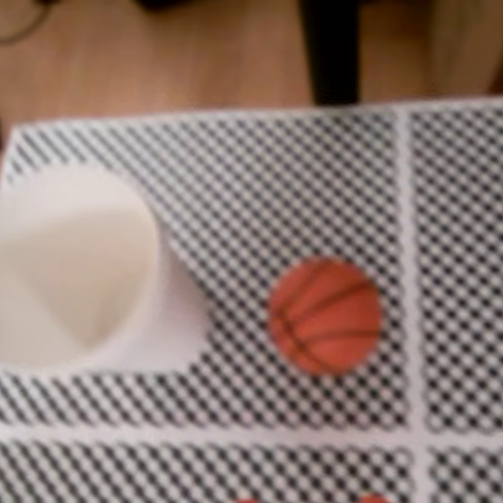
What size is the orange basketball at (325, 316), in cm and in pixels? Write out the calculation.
True size ≈ 5.5 cm
Endpoints: (325, 259), (325, 372)
Apparent size = 372 - 259 = 113 px
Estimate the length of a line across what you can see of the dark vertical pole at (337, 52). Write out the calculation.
True size ≈ 3.1 cm
Endpoints: (306, 52), (357, 52)
Apparent size = 357 - 306 = 51 px
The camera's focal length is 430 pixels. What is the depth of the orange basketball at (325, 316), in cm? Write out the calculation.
Depth = focal length × true size / apparent size = 430 × 5.5 / 113 = 20.9 cm
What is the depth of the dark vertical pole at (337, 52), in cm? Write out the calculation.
Depth = focal length × true size / apparent size = 430 × 3.1 / 51 = 26.1 cm
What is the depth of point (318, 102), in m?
0.29
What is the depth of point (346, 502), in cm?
23.0
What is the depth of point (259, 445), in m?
0.24
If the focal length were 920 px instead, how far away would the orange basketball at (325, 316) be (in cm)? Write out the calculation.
Depth = focal length × true size / apparent size = 920 × 5.5 / 113 = 44.8 cm
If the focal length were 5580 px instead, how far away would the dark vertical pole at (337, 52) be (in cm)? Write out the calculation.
Depth = focal length × true size / apparent size = 5580 × 3.1 / 51 = 339.2 cm
